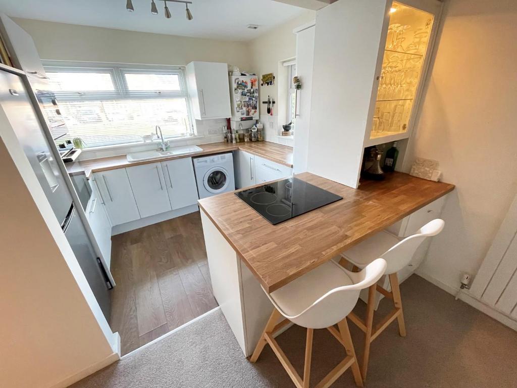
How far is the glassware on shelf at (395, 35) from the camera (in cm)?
138.1
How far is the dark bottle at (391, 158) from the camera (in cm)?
172.3
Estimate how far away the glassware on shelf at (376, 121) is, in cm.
155.0
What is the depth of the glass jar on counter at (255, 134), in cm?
351.8
